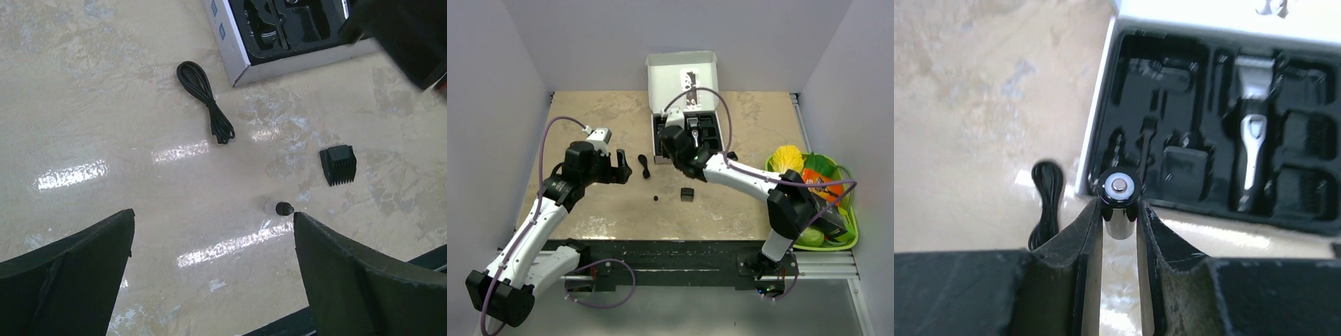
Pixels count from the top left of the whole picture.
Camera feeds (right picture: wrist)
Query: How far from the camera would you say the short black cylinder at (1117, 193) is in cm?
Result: 11.3
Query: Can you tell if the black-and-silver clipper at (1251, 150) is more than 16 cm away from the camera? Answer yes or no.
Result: yes
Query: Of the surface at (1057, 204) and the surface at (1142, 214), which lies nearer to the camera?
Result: surface at (1142, 214)
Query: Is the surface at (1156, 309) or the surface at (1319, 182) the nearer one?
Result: surface at (1156, 309)
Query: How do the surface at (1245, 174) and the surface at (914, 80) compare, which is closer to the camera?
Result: surface at (1245, 174)
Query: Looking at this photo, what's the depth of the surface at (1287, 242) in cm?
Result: 30.7
